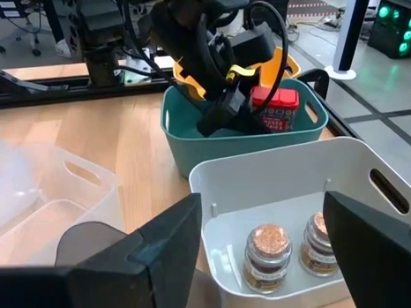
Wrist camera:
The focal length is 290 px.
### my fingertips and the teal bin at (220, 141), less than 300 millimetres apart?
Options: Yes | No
Yes

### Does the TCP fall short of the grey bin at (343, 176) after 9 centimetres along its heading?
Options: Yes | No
Yes

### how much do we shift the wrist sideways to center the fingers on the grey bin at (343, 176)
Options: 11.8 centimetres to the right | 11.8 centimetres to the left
11.8 centimetres to the right

